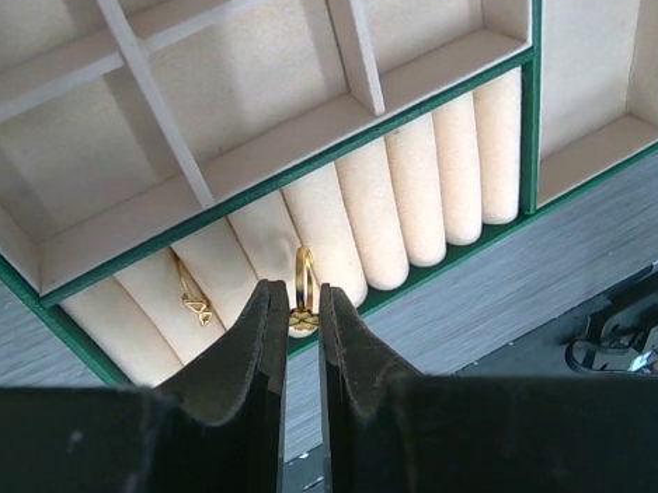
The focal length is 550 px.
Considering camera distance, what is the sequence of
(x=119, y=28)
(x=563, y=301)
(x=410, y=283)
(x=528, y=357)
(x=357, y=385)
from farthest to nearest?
(x=528, y=357)
(x=563, y=301)
(x=410, y=283)
(x=119, y=28)
(x=357, y=385)

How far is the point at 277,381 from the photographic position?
0.083 m

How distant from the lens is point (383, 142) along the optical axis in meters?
0.153

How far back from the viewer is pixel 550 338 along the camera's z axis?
0.314 meters

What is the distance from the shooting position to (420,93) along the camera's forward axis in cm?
14.6

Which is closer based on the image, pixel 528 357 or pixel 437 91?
pixel 437 91

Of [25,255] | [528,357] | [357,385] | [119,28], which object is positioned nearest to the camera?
[357,385]

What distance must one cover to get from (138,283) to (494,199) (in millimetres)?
118

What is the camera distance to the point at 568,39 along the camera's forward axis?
7.12 inches

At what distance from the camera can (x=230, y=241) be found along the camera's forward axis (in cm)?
14.9

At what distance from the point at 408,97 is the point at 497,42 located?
0.106ft

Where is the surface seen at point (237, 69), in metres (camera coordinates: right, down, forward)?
(-0.023, -0.044, 0.136)

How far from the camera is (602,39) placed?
7.40 inches

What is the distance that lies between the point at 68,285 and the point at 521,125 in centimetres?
13.9

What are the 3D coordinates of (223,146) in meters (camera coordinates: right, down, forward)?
(-0.028, -0.027, 0.145)

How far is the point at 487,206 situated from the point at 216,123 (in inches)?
3.88

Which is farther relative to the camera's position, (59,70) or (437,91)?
(437,91)

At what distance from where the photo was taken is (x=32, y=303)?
12.7cm

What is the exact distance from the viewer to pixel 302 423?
0.253 metres

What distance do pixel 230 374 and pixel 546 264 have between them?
0.714 feet

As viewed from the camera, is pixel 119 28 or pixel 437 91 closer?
pixel 119 28

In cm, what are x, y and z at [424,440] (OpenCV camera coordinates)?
(0.5, 1.1, 3.2)

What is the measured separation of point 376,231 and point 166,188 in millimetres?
65
